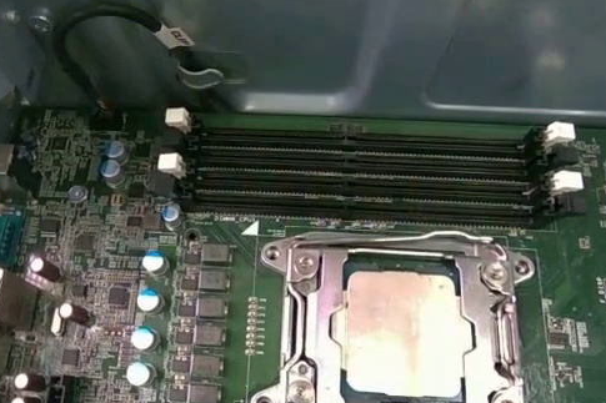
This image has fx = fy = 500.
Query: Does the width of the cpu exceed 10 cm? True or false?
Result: False
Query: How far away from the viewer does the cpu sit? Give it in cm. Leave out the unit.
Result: 17.6
